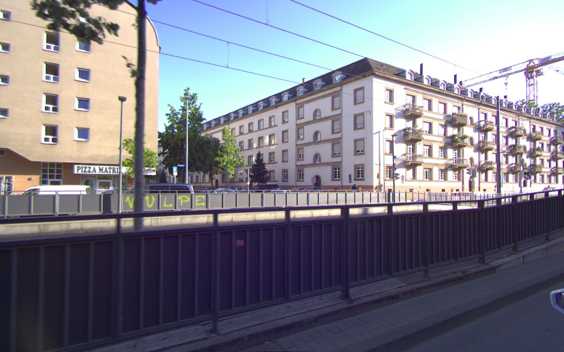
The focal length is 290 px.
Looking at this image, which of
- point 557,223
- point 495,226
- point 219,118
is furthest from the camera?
point 219,118

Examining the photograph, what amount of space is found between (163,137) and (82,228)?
2834 centimetres

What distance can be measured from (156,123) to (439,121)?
38.4 m

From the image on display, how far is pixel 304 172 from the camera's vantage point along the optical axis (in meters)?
44.5

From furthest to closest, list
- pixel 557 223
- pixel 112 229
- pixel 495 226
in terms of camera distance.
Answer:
1. pixel 112 229
2. pixel 557 223
3. pixel 495 226

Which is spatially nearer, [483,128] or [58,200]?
[58,200]

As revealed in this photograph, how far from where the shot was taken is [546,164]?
62020mm

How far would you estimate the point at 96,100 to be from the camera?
91.7 ft

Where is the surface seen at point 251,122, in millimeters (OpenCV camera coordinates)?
(-6559, -10657, 57269)

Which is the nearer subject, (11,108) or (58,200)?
(58,200)

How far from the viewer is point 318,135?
42.3 metres

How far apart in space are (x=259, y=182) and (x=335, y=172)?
60.6 feet

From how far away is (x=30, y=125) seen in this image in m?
25.4

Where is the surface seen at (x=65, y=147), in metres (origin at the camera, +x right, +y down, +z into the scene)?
(-20.15, -2.69, 26.67)

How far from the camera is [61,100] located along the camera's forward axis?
87.3 feet

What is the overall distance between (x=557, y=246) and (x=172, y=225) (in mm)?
10288

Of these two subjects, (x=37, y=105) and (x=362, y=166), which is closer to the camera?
(x=37, y=105)

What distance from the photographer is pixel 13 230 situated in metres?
8.34

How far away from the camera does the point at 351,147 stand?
3782 cm

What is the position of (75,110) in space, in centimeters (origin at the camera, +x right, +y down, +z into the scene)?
(-1960, -608, 2710)

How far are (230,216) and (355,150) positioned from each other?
28.8 m

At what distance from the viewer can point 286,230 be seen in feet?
30.8

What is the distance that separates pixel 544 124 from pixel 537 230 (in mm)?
76317
